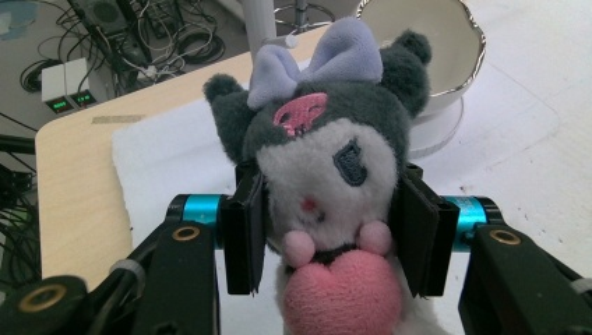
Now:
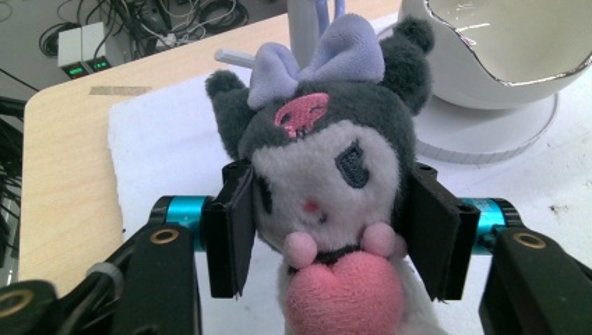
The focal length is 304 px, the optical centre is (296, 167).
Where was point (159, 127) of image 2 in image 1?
[156, 146]
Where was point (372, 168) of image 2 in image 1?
moved
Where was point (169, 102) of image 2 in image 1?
[162, 126]
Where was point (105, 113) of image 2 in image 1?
[107, 138]
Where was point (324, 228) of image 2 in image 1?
moved
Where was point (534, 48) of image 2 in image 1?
[440, 71]
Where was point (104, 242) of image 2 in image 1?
[114, 241]
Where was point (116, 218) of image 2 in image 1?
[123, 221]
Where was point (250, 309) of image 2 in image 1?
hidden
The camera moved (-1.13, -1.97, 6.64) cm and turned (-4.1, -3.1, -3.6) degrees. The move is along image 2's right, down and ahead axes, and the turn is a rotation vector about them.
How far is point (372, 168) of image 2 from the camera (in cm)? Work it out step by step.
Match in image 1: it moved, so can't triangulate
Depth by eye: about 8.2 cm
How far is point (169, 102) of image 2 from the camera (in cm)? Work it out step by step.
Match in image 1: (162, 126)
Lens distortion: small
Corrected for the turn = (162, 126) rotated by (4.1, 3.1, 3.6) degrees = (183, 97)
Parallax in x = 183 - 169 = 14 px
Pixels from centre = 183 - 296 = -113 px
Depth = (focal length * move right - pixels from centre * move ahead) / parallax = (304 * (-1.13) - (-113) * 6.64) / 14 = (-343.52 - (-750.32)) / 14 = 406.8 / 14 = 29.1 cm
